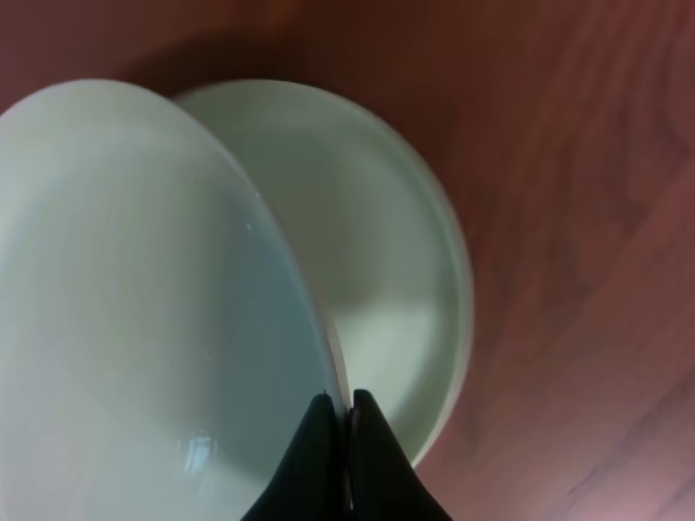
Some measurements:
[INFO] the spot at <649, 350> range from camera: 17.2 cm
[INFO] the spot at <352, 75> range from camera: 20.7 cm
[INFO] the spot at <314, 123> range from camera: 19.6 cm
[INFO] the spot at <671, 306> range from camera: 17.1 cm
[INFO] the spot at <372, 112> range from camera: 20.3 cm
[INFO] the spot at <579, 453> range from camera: 17.5 cm
